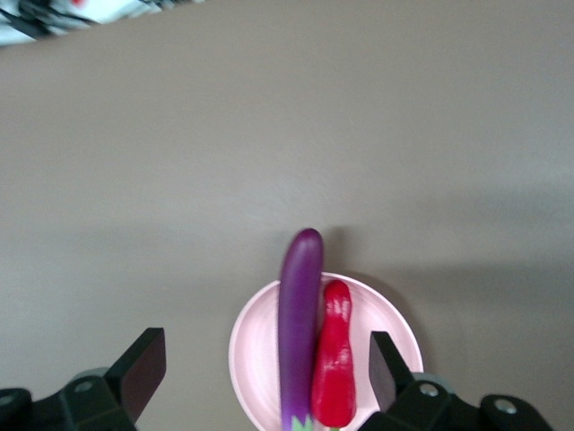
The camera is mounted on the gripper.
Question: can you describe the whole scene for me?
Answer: a purple eggplant and a red pepper are lying side by side on a pink plate, which sits on a plain grayish-beige surface. black gripper fingers reach in from the bottom on both sides, and there's a bit of clutter in the top left corner.

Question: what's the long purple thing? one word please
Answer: eggplant

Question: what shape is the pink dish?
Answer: it's round.

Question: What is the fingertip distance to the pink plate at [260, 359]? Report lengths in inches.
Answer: roughly 9.5 inches

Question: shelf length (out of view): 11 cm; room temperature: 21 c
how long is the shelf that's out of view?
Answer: 11 cm

